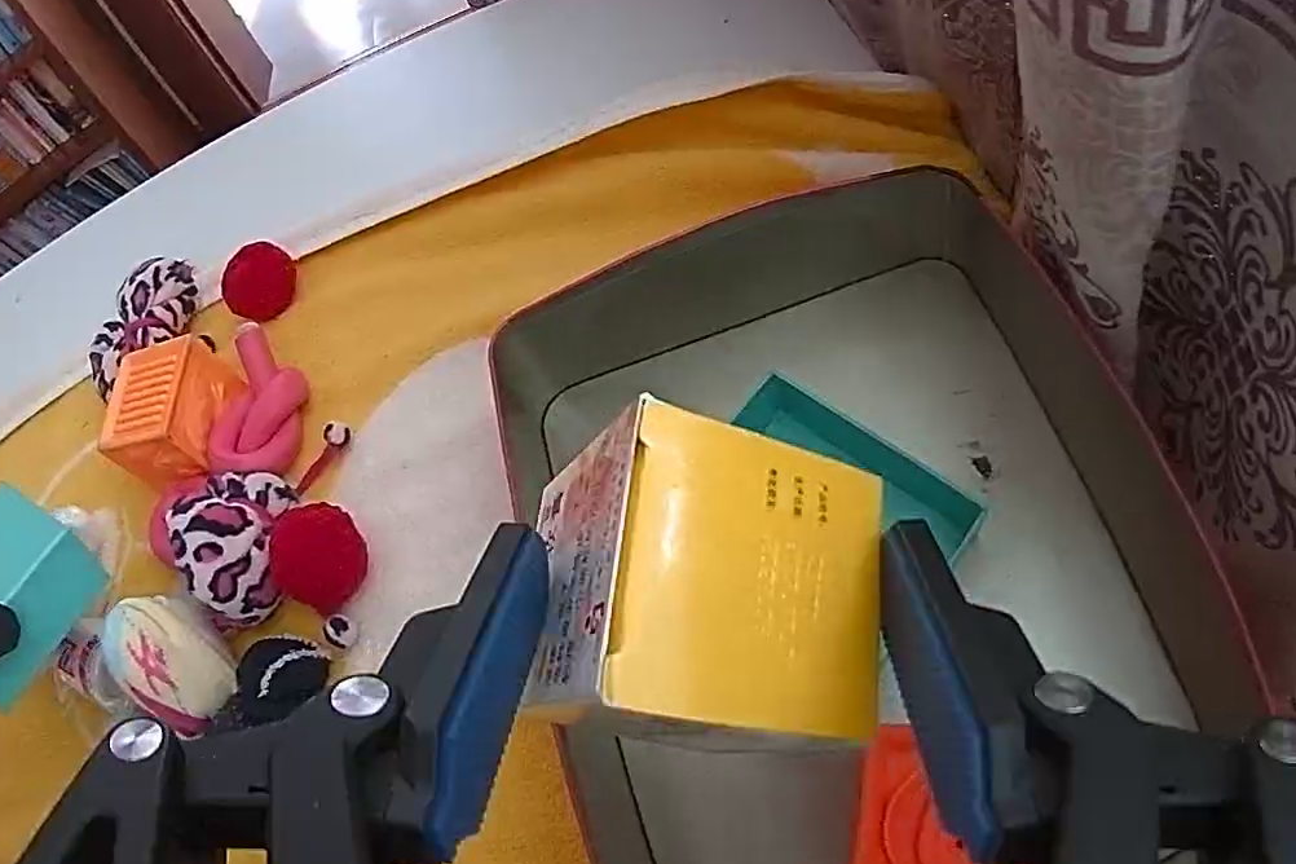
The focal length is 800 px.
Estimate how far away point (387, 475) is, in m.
0.311
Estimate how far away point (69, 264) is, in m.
0.474
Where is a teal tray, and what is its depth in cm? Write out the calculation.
Position in the image: (792, 414)
Edge pixels: (751, 398), (970, 538)
Apparent size = √((970 − 751)² + (538 − 398)²) = 260 px
Physical size ≈ 8.6 cm
Depth = focal length × physical size ÷ apparent size = 800 × 8.6 ÷ 260 = 26.5 cm
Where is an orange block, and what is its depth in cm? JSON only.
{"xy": [167, 396], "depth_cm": 29.8}
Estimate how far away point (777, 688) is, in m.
0.096
